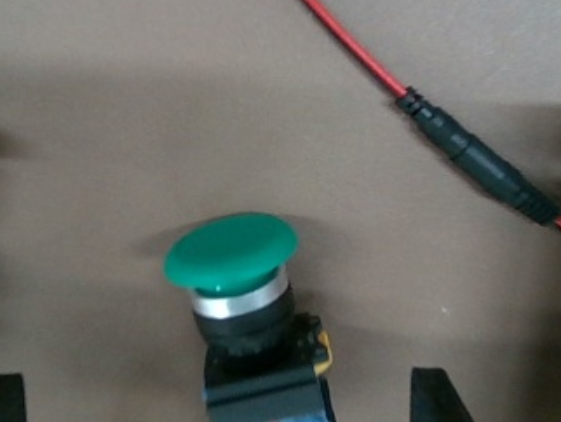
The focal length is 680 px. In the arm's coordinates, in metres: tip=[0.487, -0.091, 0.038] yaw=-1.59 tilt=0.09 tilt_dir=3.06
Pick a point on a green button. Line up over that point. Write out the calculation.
Green button: at (255, 361)
Going straight down, the gripper lands at: (226, 341)
Offset right in the image ~ 0.007 m
Offset up in the image ~ -0.007 m
Image right, in the arm's axes = (cos(yaw), sin(yaw)) = (cos(-1.59), sin(-1.59)) = (-0.019, -1.000)
Image up, in the arm's axes = (-sin(yaw), cos(yaw)) = (1.000, -0.019)
Move = offset right * image right + offset up * image up = 0.007 * (-0.019, -1.000) + (-0.007) * (1.000, -0.019) = (-0.007, -0.007) m
Target = tip + move = (0.487, -0.091) + (-0.007, -0.007) = (0.480, -0.098) m
Length of the move = sqrt((-0.007)**2 + (-0.007)**2) = 0.010 m
Lined up already (within 0.02 m)? 0.010 < 0.02, so yes
